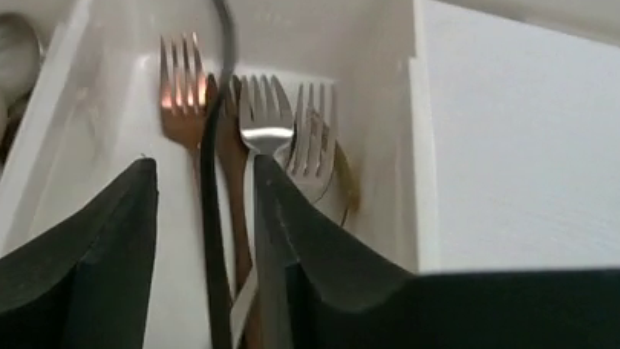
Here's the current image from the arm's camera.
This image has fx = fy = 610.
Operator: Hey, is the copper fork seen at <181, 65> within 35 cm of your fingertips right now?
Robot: yes
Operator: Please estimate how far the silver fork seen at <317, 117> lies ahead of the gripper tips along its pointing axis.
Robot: around 12 cm
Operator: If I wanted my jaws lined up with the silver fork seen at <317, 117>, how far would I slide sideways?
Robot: right 5 cm
